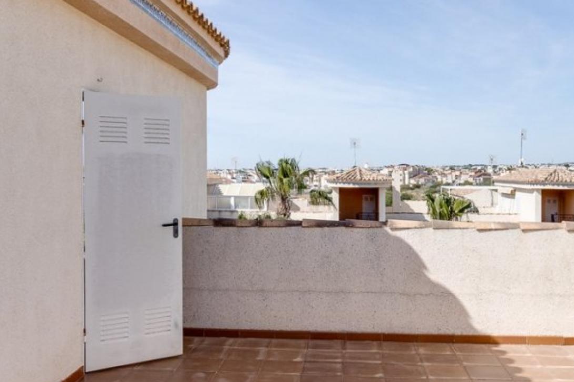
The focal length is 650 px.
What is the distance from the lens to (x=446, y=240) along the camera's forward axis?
6.21 meters

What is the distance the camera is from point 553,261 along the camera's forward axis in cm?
614

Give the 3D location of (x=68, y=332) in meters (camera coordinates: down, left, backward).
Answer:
(1.04, 1.57, -4.72)

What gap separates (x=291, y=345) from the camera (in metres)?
6.08

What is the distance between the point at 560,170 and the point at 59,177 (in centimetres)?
2357

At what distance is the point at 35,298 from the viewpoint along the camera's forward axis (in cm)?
423

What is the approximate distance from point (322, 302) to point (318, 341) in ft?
1.26

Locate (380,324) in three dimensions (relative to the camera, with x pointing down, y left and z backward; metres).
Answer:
(1.32, -0.92, -6.25)

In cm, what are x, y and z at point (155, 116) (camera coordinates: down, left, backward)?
(-57, 105, -547)

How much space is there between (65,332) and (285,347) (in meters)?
2.13

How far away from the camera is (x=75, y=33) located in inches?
196

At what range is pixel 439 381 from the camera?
194 inches

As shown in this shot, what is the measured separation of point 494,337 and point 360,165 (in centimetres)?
5487

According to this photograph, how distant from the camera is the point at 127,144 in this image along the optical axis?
5309 mm

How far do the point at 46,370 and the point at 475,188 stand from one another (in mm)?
43074

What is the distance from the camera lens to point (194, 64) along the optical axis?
7653mm

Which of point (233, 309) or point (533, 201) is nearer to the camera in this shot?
point (233, 309)

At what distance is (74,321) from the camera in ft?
15.8

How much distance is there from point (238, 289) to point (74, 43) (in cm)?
271
